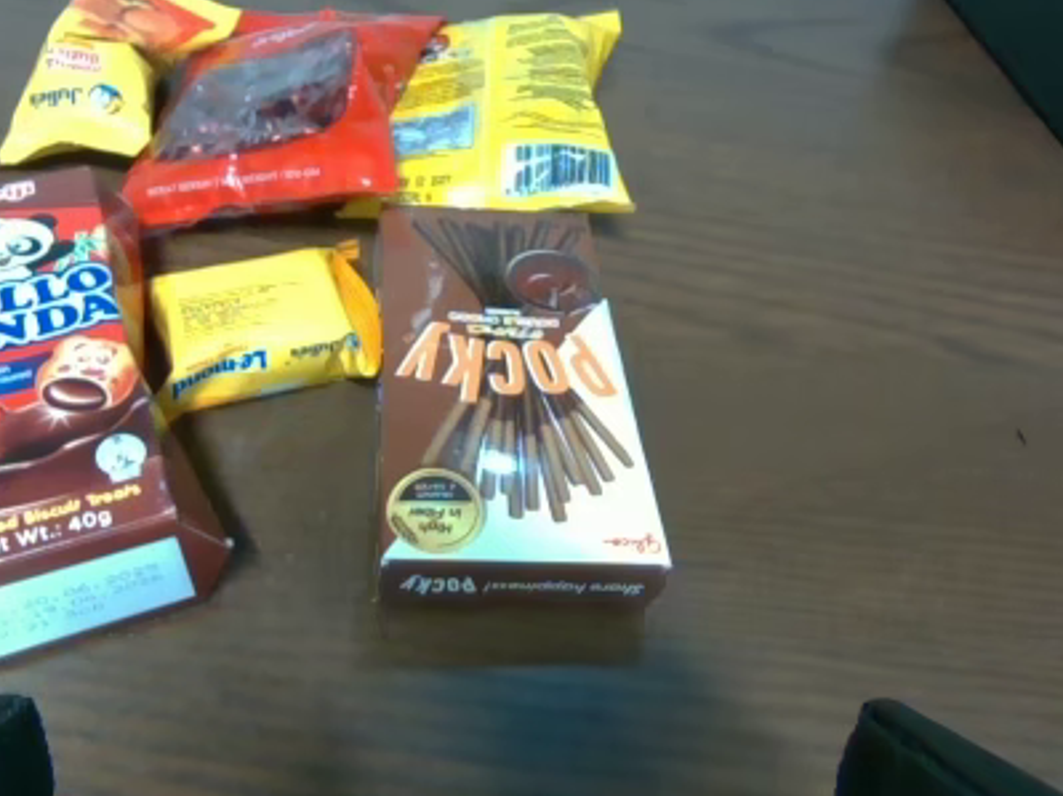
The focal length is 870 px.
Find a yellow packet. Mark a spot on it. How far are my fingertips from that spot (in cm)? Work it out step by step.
Where the fingertips would meet: at (430, 743), depth ≈ 9.5 cm
Yellow packet: at (267, 318), depth ≈ 26.6 cm
Ahead = object depth - fingertip depth = 26.6 - 9.5 = 17.1 cm
Right of the fingertips ≈ -5.2 cm
Down from the fingertips ≈ -7.0 cm
Distance = √(ahead² + right² + down²) = √(17.1² + (-5.2)² + (-7.0)²) = 19.2 cm
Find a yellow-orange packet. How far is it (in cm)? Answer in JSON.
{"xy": [131, 14], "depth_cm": 36.7}
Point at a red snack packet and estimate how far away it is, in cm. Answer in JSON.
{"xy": [275, 126], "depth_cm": 31.5}
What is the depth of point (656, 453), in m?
0.28
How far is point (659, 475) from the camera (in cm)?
27.3
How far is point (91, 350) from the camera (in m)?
0.22
